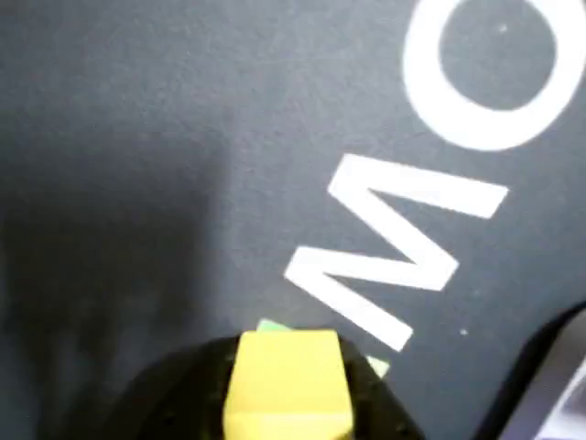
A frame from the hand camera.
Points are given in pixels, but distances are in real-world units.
Measured point to point, the spot at (180, 366) and the spot at (320, 288) are 0.048 meters apart.
The depth of the spot at (180, 366) is 0.095 meters.
The camera sees the spot at (320, 288) at a depth of 0.088 meters.
